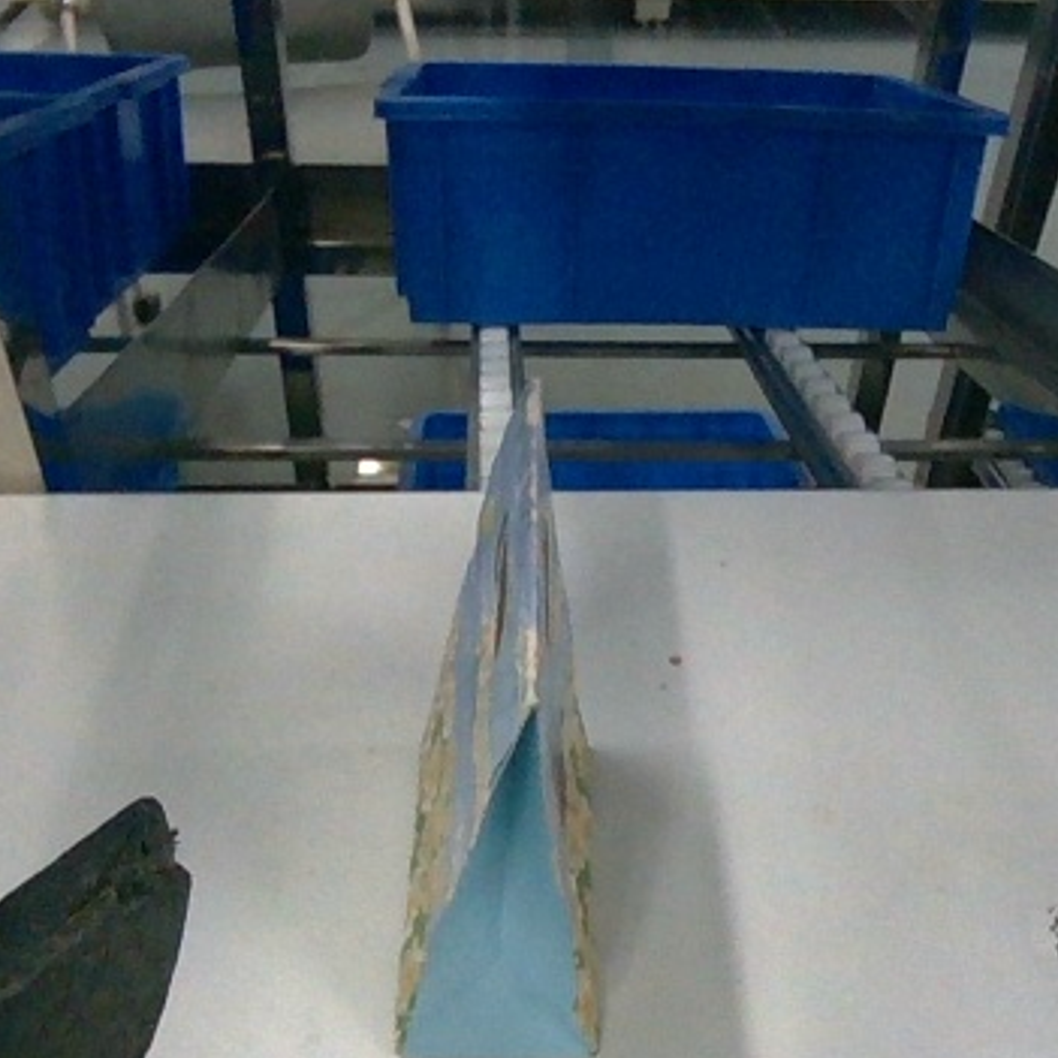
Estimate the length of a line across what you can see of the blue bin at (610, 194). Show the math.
Real span ≈ 43.5 cm
Edge pixels: (391, 191), (973, 200)
Apparent span = √((973 − 391)² + (200 − 191)²) = 582 px
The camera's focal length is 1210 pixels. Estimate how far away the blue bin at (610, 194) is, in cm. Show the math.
Distance = focal length × real span / apparent span = 1210 × 43.5 / 582 = 90.4 cm
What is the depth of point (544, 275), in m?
0.917
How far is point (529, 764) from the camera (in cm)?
26.2
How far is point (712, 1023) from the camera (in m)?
0.347
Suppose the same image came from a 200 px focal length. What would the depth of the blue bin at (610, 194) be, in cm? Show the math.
Distance = focal length × real span / apparent span = 200 × 43.5 / 582 = 14.9 cm
